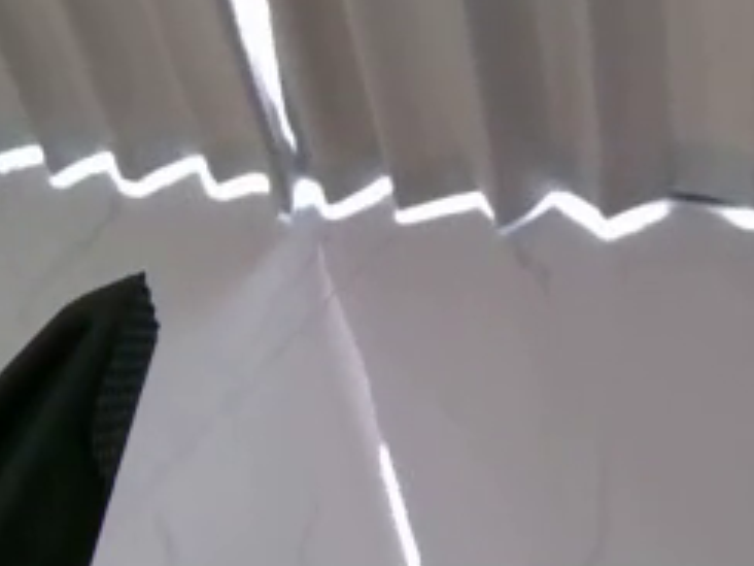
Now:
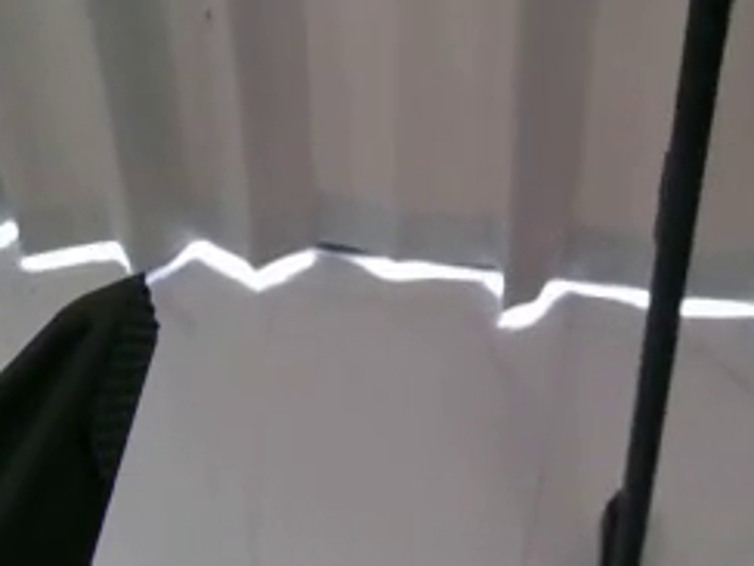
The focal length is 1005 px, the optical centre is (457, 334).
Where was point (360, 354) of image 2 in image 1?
[714, 309]
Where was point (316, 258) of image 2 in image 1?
[670, 208]
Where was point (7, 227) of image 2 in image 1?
[382, 183]
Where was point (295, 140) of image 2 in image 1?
[650, 91]
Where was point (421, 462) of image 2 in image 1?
out of view
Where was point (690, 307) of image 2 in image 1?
out of view
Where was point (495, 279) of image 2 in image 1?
out of view
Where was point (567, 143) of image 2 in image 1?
out of view
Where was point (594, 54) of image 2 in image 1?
out of view
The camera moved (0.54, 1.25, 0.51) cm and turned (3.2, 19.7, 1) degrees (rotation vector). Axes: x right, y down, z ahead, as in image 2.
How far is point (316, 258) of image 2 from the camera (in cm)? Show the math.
Same point in image 1: (670, 208)
Lens distortion: small
Corrected for the turn = (670, 208) rotated by (-3.2, -19.7, -1) degrees = (319, 266)
Disparity in y = 266 - 258 = 8 px, too small to triangulate
Depth ≈ 150.4 cm
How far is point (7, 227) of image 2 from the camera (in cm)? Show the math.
Same point in image 1: (382, 183)
Lens distortion: small
Corrected for the turn = (382, 183) rotated by (-3.2, -19.7, -1) degrees = (10, 234)
Disparity in y = 234 - 227 = 7 px, too small to triangulate
Depth ≈ 149.2 cm
